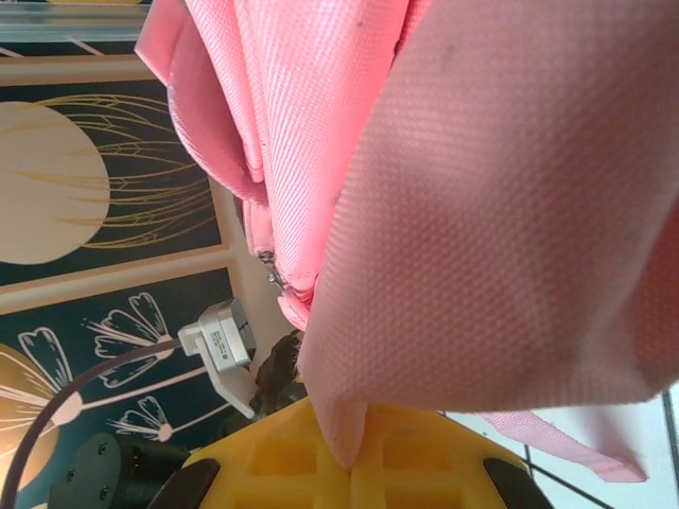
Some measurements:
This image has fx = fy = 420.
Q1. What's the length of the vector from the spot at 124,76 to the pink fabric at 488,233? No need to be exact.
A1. 83 cm

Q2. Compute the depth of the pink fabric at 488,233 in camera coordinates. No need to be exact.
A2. 5 cm

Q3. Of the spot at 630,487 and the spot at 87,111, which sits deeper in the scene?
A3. The spot at 87,111

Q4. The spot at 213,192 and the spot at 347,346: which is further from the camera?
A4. The spot at 213,192

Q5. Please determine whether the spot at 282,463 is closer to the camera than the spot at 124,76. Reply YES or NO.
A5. YES

